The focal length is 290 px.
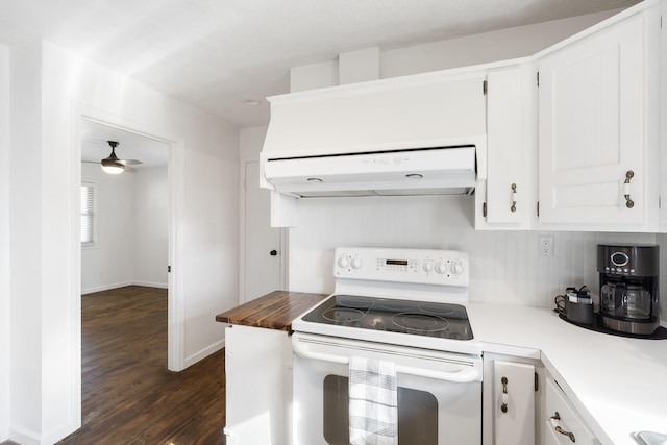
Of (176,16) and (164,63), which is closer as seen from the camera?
(176,16)

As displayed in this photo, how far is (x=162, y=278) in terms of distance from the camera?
5992 millimetres

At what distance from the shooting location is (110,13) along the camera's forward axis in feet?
5.01

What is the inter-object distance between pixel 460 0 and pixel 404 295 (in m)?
1.54

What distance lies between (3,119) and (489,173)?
2852 mm

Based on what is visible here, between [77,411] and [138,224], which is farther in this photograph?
[138,224]

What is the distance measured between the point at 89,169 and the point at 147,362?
4388 millimetres

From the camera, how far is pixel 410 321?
139 centimetres

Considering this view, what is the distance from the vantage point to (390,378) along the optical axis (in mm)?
1158

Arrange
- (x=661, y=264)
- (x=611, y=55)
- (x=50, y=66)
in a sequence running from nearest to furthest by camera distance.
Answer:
(x=611, y=55) < (x=661, y=264) < (x=50, y=66)

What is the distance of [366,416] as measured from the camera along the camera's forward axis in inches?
46.4

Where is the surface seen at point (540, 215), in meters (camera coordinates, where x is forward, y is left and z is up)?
(1.34, -0.94, 0.03)

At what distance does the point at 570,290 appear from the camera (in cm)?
142

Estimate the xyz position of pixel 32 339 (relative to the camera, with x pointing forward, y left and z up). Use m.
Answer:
(1.76, 1.80, -0.70)

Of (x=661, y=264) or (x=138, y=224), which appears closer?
(x=661, y=264)

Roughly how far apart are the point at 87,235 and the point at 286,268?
4595 mm

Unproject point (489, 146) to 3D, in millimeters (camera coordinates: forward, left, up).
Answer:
(1416, -748, 365)

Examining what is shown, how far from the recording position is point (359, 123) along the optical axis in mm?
1564

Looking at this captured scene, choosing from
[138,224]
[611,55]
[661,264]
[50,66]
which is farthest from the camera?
[138,224]

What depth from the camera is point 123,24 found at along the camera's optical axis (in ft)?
5.30

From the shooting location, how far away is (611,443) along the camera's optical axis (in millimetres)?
641

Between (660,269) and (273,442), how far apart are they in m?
2.01

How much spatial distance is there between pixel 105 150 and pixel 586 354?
5.76 m
